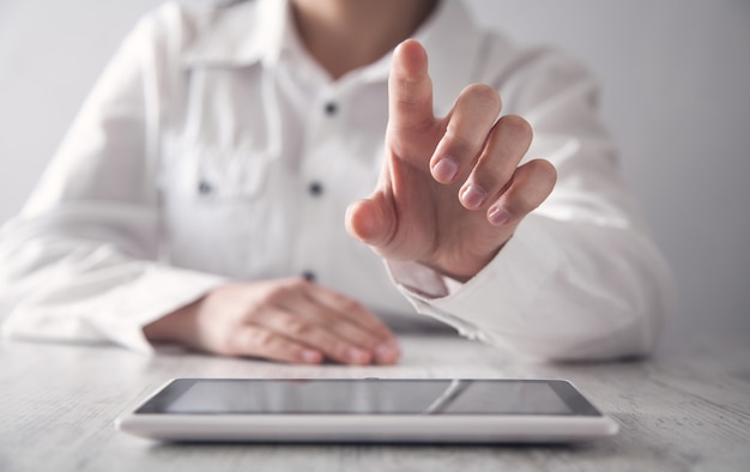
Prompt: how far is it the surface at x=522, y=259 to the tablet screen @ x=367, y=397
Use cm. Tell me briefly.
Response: Approximately 21.4 centimetres.

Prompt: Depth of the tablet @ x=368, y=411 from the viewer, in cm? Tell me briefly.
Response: About 51.5 centimetres.

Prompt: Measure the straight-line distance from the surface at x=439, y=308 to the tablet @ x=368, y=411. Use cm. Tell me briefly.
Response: Straight line: 21.3 centimetres.

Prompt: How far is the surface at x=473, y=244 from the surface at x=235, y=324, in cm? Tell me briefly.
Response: Roughly 22.5 centimetres.

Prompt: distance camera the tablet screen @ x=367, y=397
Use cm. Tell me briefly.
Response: Roughly 54.5 centimetres from the viewpoint.

